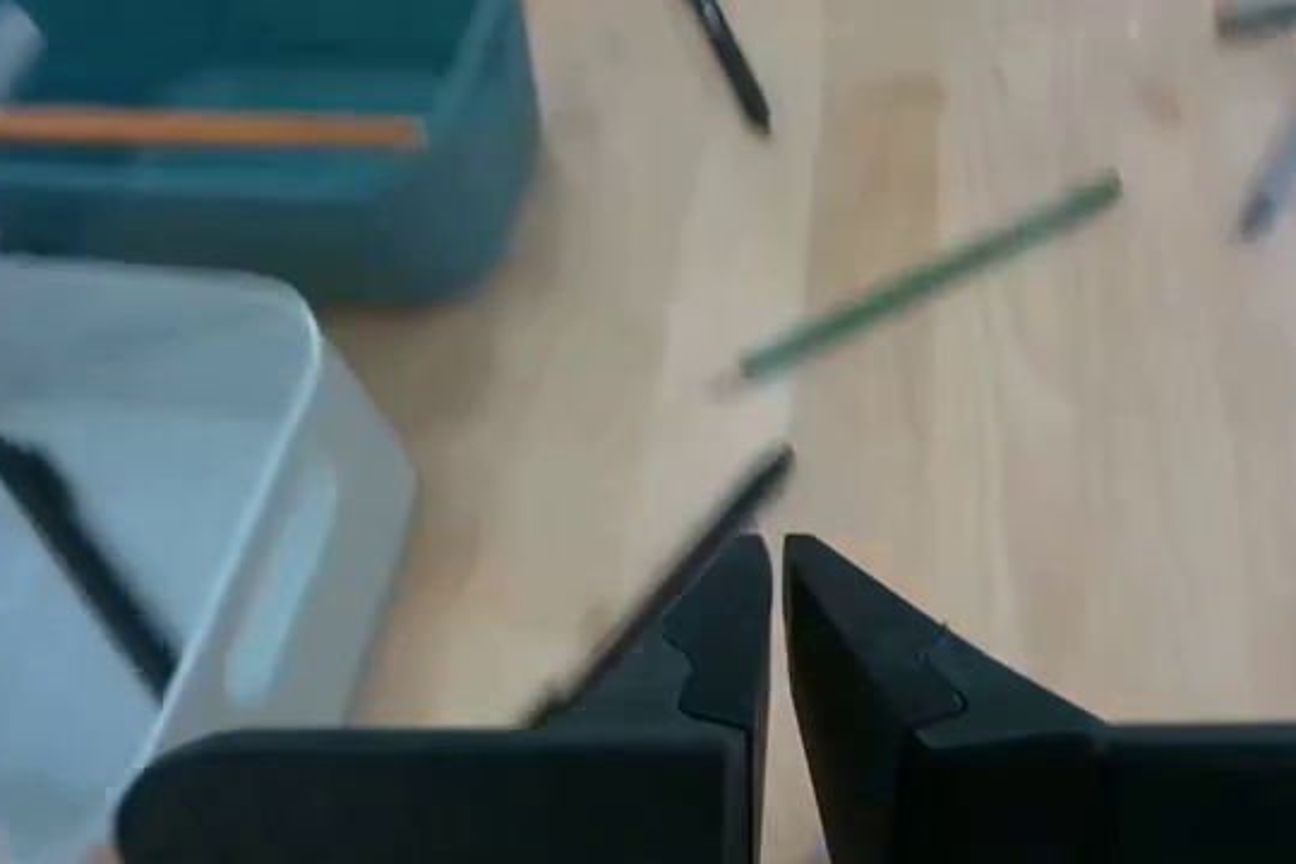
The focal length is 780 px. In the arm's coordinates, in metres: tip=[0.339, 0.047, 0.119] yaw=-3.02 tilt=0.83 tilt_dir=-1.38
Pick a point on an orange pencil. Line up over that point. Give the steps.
Orange pencil: pixel (174, 128)
Where the gripper would land: (775, 707)
Gap right in the image ≈ -0.208 m
Gap up in the image ≈ 0.193 m
Image right, in the arm's axes = (cos(yaw), sin(yaw)) = (cos(-3.02), sin(-3.02)) = (-0.993, -0.121)
Image up, in the arm's axes = (-sin(yaw), cos(yaw)) = (0.121, -0.993)
Move = gap right × image right + gap up × image up = -0.208 × (-0.993, -0.121) + 0.193 × (0.121, -0.993) = (0.230, -0.166) m
Goal = tip + move = (0.339, 0.047) + (0.230, -0.166) = (0.569, -0.119) m
Distance to move = √(0.230² + (-0.166)²) = 0.284 m
Lined up already (within 0.02 m)? 0.284 ≥ 0.02, so no
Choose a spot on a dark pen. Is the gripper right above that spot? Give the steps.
Dark pen: pixel (78, 565)
Where the gripper would land: (775, 707)
Gap right in the image ≈ -0.226 m
Gap up in the image ≈ 0.045 m
Image right, in the arm's axes = (cos(yaw), sin(yaw)) = (cos(-3.02), sin(-3.02)) = (-0.993, -0.121)
Image up, in the arm's axes = (-sin(yaw), cos(yaw)) = (0.121, -0.993)
Move = gap right × image right + gap up × image up = -0.226 × (-0.993, -0.121) + 0.045 × (0.121, -0.993) = (0.230, -0.017) m
Goal = tip + move = (0.339, 0.047) + (0.230, -0.017) = (0.569, 0.030) m
Distance to move = √(0.230² + (-0.017)²) = 0.231 m
Lined up (within 0.02 m)? 0.231 ≥ 0.02, so no
